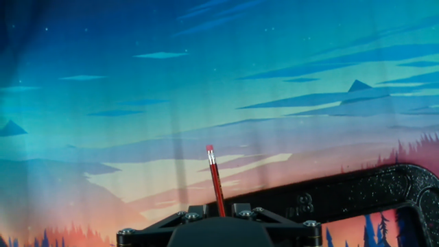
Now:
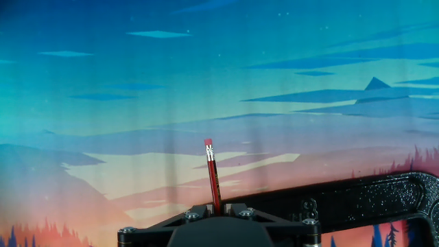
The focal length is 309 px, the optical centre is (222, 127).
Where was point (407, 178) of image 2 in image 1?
[394, 170]
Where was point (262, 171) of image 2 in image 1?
[258, 170]
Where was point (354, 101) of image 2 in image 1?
[339, 102]
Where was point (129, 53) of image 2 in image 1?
[136, 73]
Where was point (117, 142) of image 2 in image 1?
[130, 152]
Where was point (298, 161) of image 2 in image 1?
[291, 160]
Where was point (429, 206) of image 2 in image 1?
[416, 195]
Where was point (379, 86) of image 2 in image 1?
[361, 88]
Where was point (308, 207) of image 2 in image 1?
[304, 201]
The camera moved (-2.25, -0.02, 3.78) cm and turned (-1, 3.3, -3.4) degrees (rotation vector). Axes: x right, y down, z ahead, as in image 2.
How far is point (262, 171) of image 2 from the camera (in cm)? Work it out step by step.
In image 1: (258, 170)
Lens distortion: small
Without the rotation = (258, 170) rotated by (1, -3.3, 3.4) degrees = (238, 166)
Parallax in x = 238 − 262 = -24 px
Pixels from centre = 238 − 222 = 16 px
Depth = (focal length × move right − pixels from centre × move ahead) ÷ parallax = (309 × (-2.25) − 16 × 3.78) ÷ (-24) = (-695.25 − 60.48) ÷ (-24) = -755.73 ÷ (-24) = 31.5 cm
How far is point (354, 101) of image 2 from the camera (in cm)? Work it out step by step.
In image 1: (339, 102)
Lens distortion: small
Without the rotation = (339, 102) rotated by (1, -3.3, 3.4) degrees = (321, 103)
Parallax in x = 321 − 354 = -33 px
Pixels from centre = 321 − 222 = 99 px
Depth = (focal length × move right − pixels from centre × move ahead) ÷ parallax = (309 × (-2.25) − 99 × 3.78) ÷ (-33) = (-695.25 − 374.22) ÷ (-33) = -1069.47 ÷ (-33) = 32.4 cm
